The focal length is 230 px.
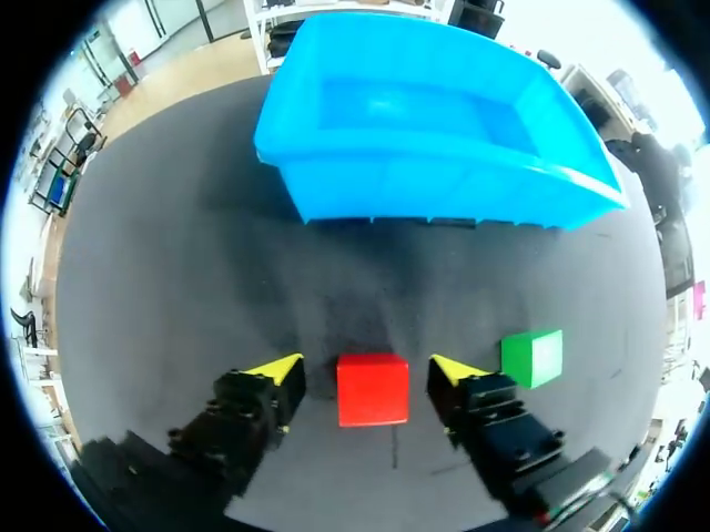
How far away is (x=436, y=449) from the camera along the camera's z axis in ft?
0.349

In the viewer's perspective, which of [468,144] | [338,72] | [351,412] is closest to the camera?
[468,144]

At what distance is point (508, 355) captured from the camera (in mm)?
115

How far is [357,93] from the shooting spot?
0.148 metres

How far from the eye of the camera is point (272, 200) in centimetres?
13.3

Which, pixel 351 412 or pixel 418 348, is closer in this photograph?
pixel 351 412

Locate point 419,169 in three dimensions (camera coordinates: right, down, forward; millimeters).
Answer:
(20, -38, 79)

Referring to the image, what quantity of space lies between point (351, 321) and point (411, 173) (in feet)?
0.259

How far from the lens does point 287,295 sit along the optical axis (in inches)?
4.80

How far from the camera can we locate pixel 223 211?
0.427ft

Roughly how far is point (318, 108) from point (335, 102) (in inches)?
0.64

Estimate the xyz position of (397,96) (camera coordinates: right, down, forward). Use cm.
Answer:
(2.6, -14.4, 15.2)

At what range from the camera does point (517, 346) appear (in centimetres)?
10.8

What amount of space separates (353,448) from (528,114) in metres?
0.321

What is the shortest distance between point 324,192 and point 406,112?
0.114 m

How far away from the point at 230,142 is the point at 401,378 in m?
0.200

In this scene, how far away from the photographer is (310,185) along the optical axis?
9.0 cm

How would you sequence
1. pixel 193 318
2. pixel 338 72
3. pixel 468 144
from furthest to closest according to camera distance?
1. pixel 338 72
2. pixel 193 318
3. pixel 468 144

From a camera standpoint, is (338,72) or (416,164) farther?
(338,72)

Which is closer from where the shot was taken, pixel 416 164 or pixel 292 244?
pixel 416 164

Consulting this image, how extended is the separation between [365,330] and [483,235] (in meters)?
0.095

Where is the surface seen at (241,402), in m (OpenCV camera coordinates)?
(-0.044, 0.047, 0.064)

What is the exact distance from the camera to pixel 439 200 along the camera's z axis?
108mm
